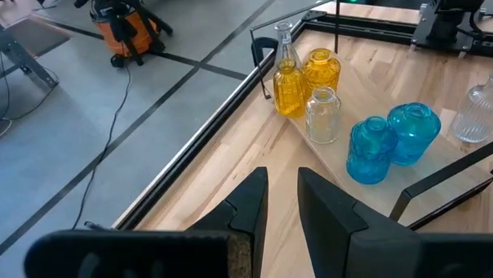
If the arm adds an item to the right end of the row formed by the blue vase near x=415, y=122 and the yellow vase near x=322, y=66, which one does it go next to, the blue vase near x=415, y=122 or the yellow vase near x=322, y=66? the blue vase
Would shifting the gripper slightly rightward, as seen by the camera, bring it nearer to the yellow vase near x=322, y=66? yes
